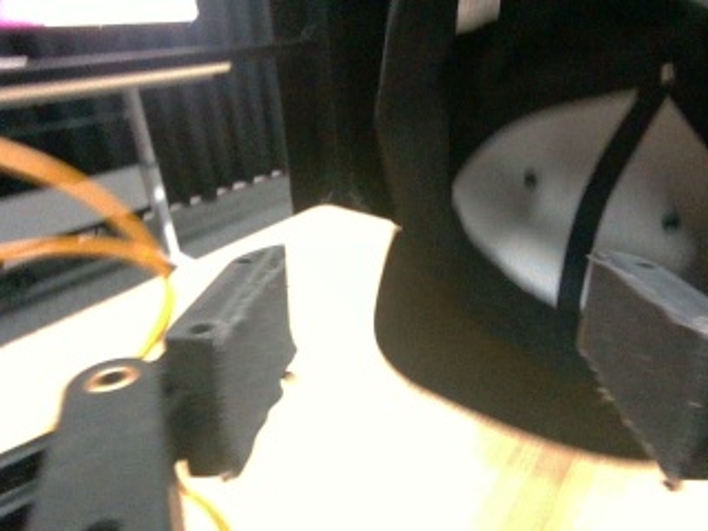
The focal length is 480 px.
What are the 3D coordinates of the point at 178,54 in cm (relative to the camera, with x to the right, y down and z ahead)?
(-41.9, -50.7, 118.5)

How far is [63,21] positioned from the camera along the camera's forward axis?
6.074 ft

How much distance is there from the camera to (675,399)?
6.9 cm

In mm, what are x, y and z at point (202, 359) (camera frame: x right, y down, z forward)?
(-22, 14, 74)

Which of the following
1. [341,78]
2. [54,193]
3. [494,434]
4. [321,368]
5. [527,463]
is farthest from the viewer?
[54,193]

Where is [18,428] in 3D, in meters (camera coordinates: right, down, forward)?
(-0.261, 0.127, 0.396)

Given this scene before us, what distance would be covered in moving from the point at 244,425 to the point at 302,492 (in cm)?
27.0

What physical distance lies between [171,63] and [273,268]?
1247 mm

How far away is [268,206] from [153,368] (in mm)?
2476

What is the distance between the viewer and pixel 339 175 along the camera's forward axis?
159.5cm

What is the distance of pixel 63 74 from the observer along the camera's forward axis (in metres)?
1.007

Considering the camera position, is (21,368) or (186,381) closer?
(186,381)

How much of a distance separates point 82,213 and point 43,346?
4.642 feet

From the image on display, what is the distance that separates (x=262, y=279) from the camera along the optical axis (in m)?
0.093

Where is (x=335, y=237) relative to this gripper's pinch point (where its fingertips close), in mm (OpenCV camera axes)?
(-44, -46, 558)

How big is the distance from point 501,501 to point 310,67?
144.5 cm

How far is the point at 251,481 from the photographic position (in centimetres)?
33.3

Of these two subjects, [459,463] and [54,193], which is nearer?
[459,463]

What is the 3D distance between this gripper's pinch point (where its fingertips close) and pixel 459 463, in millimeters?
260

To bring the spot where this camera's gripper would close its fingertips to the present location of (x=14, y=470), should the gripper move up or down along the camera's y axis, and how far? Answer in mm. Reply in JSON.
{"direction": "down", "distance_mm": 20}

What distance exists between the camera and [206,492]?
0.326m

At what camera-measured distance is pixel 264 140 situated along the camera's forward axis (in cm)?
266.9

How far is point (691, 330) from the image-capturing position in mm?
66

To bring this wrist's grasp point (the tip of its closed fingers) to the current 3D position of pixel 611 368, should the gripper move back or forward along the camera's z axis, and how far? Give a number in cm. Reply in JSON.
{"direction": "back", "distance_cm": 2.5}

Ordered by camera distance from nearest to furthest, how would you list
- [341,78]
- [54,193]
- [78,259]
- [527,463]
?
[527,463], [341,78], [54,193], [78,259]

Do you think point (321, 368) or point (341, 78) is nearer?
point (321, 368)
